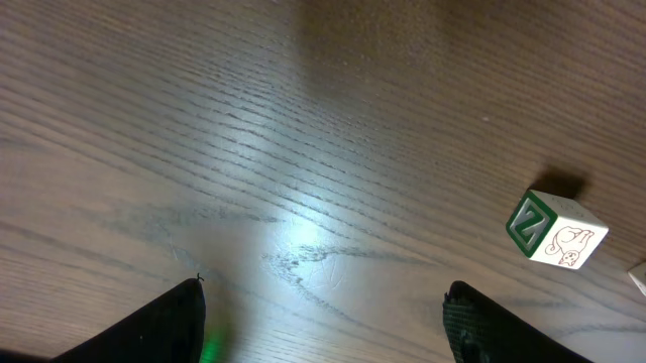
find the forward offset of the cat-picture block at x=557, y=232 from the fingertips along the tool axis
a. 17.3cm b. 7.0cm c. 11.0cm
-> b. 7.0cm
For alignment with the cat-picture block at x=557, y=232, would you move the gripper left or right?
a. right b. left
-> a. right
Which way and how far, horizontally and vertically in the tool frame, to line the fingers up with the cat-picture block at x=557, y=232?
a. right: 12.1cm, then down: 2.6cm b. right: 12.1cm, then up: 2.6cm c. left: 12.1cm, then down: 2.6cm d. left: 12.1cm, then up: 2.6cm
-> a. right: 12.1cm, then down: 2.6cm
